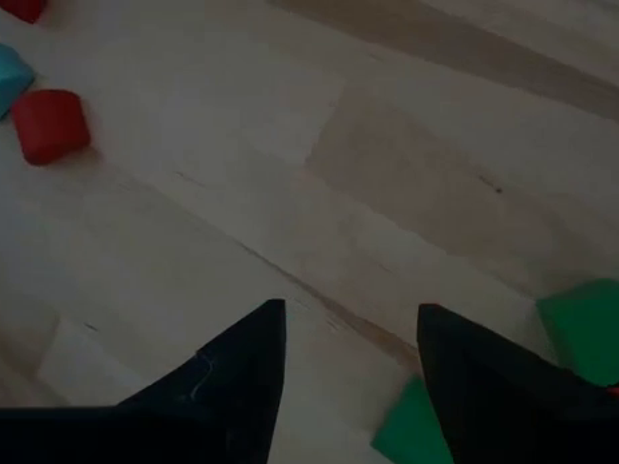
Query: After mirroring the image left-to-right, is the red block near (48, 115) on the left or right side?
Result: Right
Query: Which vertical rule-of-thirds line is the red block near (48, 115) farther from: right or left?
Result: Right
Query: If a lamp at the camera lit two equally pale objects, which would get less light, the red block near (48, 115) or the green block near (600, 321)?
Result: The red block
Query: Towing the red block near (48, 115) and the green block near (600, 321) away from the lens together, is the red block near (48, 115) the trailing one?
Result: No
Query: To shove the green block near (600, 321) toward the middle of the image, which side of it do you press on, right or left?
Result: Right
